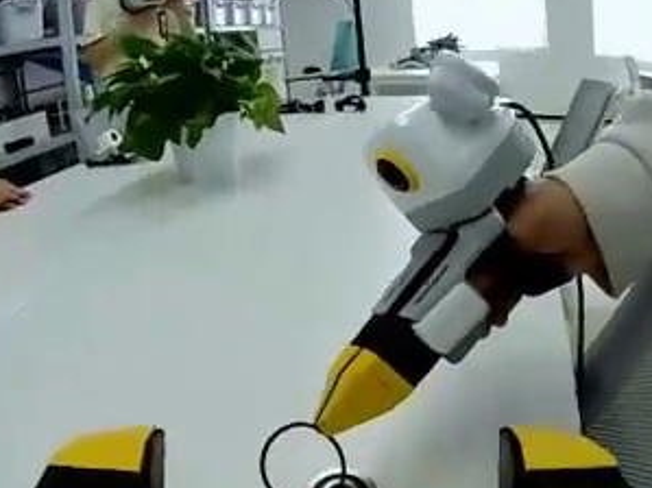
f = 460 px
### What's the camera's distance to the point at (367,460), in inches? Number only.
10.5

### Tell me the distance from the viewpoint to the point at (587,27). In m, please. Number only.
4.243

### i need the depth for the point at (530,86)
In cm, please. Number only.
474.1

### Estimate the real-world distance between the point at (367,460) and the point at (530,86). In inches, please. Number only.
213.6

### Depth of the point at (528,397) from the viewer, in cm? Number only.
29.5

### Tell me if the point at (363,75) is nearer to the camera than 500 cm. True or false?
true

